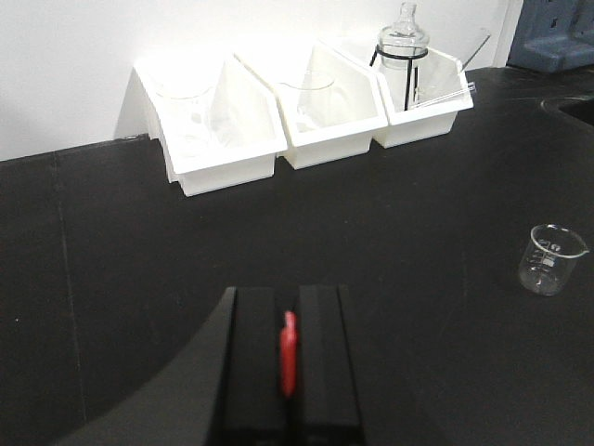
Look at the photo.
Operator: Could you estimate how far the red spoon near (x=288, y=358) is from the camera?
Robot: Roughly 0.09 metres from the viewpoint.
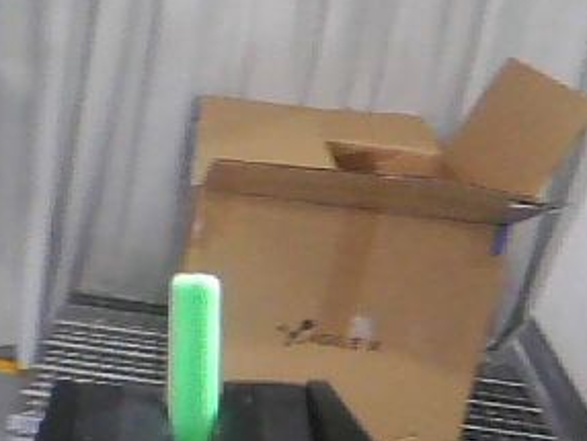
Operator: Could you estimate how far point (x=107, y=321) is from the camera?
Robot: Roughly 2.12 metres from the viewpoint.
